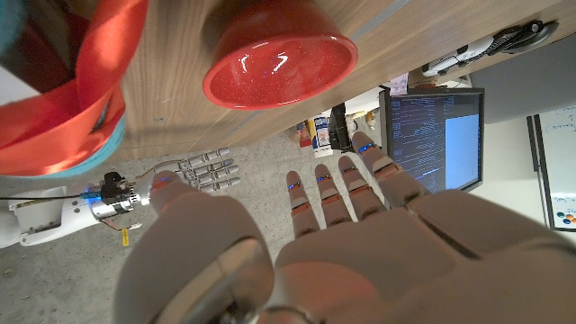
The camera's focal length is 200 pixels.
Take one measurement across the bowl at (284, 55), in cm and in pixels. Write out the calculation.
Actual size ~ 12.9 cm
Edges: (214, 54), (357, 54)
Size in the image = 357 - 214 = 143 px
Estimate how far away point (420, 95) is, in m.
0.59
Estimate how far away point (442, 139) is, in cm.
68.1
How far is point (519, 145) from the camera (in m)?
1.48
